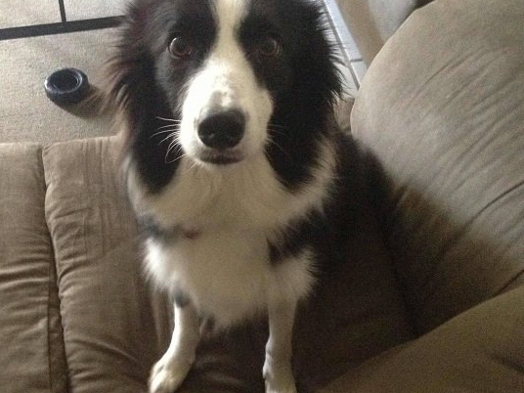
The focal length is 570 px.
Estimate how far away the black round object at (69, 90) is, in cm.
253.7
